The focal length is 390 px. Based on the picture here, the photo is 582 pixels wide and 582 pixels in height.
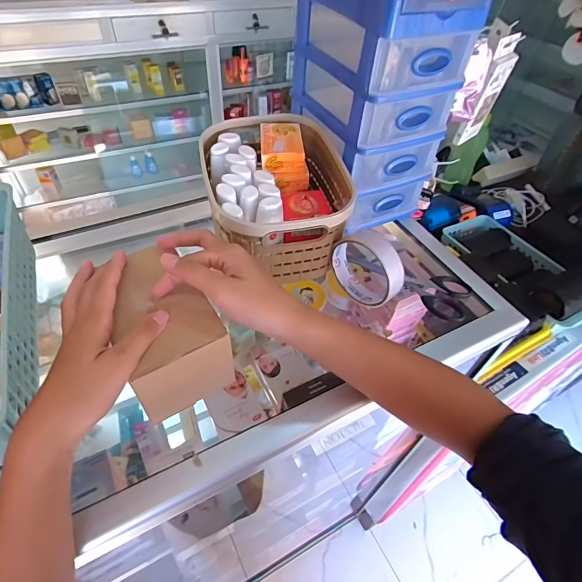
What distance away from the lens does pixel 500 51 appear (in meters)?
0.542

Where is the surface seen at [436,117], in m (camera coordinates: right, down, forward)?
(0.178, -0.212, 0.475)

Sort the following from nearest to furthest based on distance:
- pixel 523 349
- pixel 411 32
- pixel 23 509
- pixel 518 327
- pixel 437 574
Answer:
pixel 23 509 < pixel 411 32 < pixel 518 327 < pixel 523 349 < pixel 437 574

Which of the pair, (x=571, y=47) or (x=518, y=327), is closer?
(x=518, y=327)

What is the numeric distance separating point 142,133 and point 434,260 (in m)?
1.606

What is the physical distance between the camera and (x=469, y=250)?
0.766 m

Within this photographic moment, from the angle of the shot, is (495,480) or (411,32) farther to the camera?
(411,32)

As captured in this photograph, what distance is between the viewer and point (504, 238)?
0.823m

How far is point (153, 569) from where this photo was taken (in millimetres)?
912

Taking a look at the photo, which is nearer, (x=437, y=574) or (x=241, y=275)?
(x=241, y=275)

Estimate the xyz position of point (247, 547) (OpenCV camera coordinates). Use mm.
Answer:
(-105, 622, 936)

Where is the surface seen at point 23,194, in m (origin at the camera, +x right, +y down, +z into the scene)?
(-1.310, -0.473, 1.884)

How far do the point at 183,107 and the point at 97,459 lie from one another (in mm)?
1607

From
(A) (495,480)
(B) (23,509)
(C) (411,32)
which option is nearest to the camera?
(B) (23,509)

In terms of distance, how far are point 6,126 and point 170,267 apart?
170.5cm

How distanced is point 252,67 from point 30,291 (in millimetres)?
1618

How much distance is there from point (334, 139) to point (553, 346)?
0.571 meters

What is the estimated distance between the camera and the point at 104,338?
28.4 cm

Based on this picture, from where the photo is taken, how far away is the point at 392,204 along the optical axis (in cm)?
53.2

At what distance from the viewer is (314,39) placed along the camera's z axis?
1.510 feet

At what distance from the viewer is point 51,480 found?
24.4cm

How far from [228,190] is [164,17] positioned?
1.340 meters

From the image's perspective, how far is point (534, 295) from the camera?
681 millimetres
